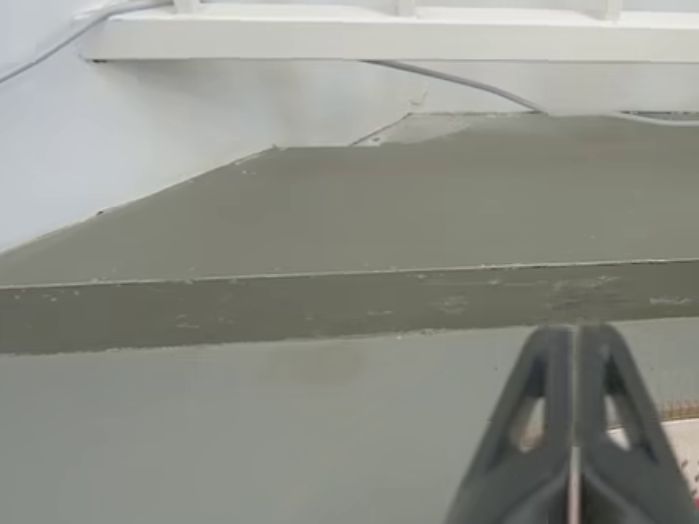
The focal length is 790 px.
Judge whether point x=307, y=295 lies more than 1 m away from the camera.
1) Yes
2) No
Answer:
2
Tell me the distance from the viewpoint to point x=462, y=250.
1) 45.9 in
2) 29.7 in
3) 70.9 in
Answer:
2
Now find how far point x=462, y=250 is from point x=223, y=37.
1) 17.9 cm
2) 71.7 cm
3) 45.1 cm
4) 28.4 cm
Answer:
4
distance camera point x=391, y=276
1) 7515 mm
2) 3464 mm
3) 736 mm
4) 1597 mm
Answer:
3
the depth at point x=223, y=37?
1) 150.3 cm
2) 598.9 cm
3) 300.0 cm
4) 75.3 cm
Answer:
4
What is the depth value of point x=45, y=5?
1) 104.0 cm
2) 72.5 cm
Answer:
2
